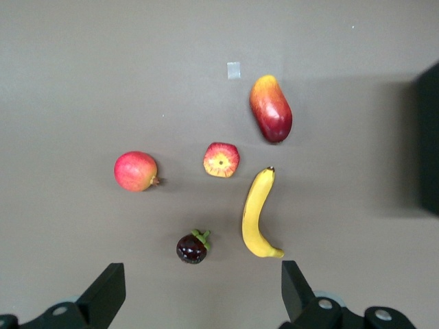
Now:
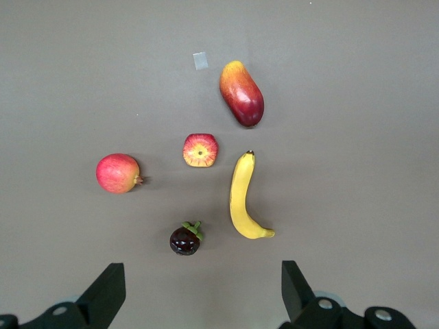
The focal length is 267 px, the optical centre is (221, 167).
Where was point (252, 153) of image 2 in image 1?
[272, 169]
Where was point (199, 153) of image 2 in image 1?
[220, 162]
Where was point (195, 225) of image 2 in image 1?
[204, 234]
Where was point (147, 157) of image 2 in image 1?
[167, 160]
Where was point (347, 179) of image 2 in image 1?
[367, 210]
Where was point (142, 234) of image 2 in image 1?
[150, 235]
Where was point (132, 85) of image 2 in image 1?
[162, 86]
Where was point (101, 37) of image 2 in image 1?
[139, 35]
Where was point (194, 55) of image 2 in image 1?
[228, 64]
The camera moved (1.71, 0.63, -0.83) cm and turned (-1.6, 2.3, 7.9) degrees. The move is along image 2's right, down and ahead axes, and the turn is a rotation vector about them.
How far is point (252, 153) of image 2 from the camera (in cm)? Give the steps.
In image 1: (272, 169)
Lens distortion: small
With the camera's turn undone = (272, 169) rotated by (1.6, -2.3, -7.9) degrees = (260, 155)
Parallax in x = 260 - 252 = 8 px, too small to triangulate
Estimated depth ≈ 52.1 cm
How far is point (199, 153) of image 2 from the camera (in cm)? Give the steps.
In image 1: (220, 162)
Lens distortion: small
With the camera's turn undone = (220, 162) rotated by (1.6, -2.3, -7.9) degrees = (208, 155)
Parallax in x = 208 - 199 = 9 px, too small to triangulate
Estimated depth ≈ 48.1 cm
